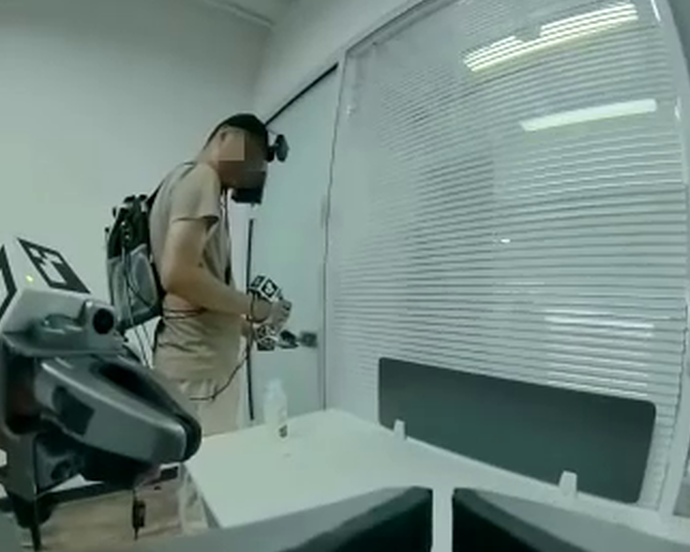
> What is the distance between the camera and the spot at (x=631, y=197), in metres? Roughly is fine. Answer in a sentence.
Measured from the camera, the spot at (x=631, y=197) is 0.5 m away.
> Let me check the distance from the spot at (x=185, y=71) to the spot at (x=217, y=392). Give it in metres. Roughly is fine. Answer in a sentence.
The spot at (x=185, y=71) and the spot at (x=217, y=392) sit about 2.2 m from each other.
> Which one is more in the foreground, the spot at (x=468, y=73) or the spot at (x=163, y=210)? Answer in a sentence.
Out of the spot at (x=468, y=73) and the spot at (x=163, y=210), closest to the camera is the spot at (x=468, y=73).
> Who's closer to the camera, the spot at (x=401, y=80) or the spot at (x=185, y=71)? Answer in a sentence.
Of the spot at (x=401, y=80) and the spot at (x=185, y=71), nearest the camera position is the spot at (x=401, y=80).
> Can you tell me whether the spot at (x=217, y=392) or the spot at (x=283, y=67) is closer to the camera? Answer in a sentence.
Of the spot at (x=217, y=392) and the spot at (x=283, y=67), nearest the camera position is the spot at (x=217, y=392).
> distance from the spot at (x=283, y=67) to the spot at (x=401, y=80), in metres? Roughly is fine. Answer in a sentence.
A straight line from the spot at (x=283, y=67) to the spot at (x=401, y=80) would be 1.4 m long.
